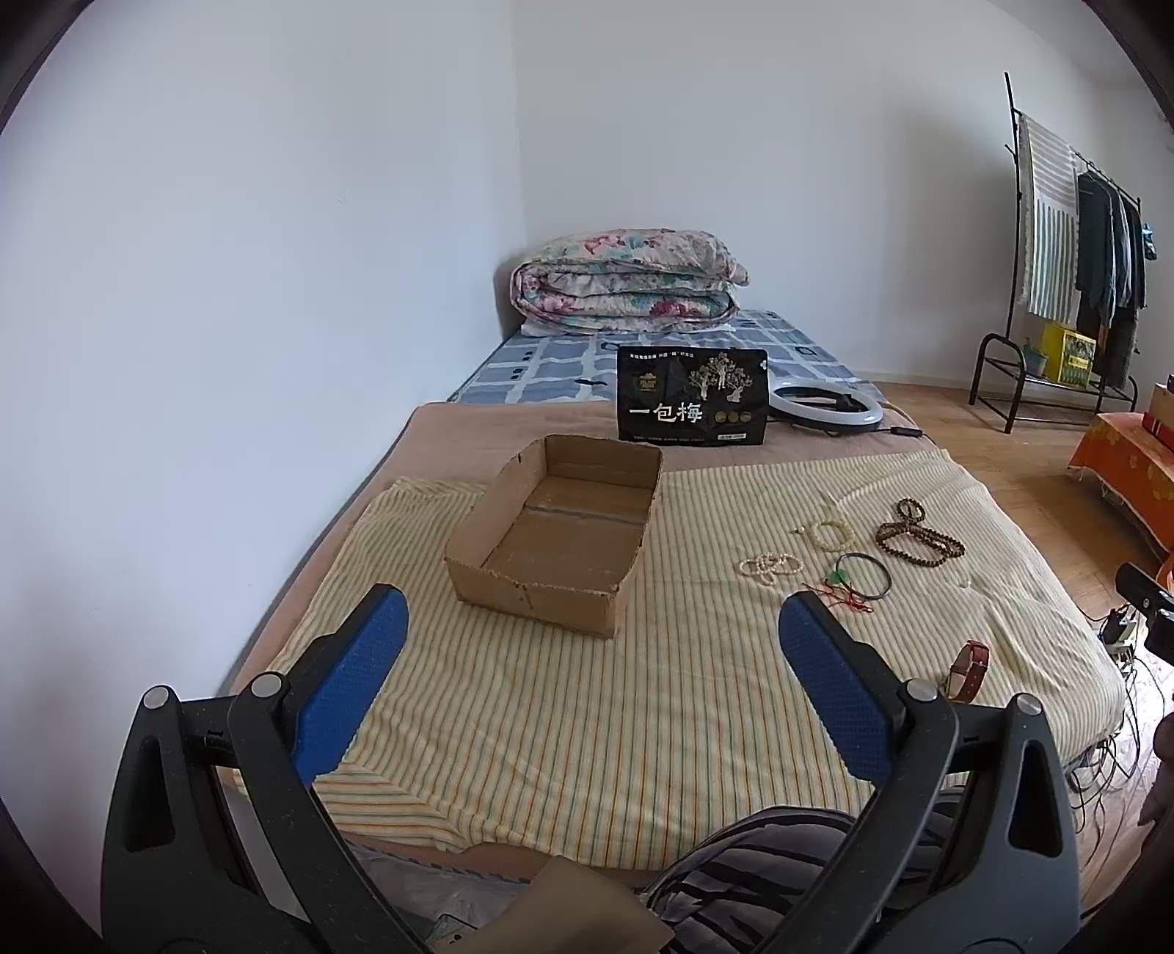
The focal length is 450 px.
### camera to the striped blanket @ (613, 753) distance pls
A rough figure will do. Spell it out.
eleven inches

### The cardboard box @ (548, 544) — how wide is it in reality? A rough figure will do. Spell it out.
seven inches

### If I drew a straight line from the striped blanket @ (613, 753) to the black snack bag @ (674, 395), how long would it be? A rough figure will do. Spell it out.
twenty inches

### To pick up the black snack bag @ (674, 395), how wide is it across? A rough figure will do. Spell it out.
six inches

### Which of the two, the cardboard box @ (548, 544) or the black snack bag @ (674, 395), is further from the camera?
the black snack bag

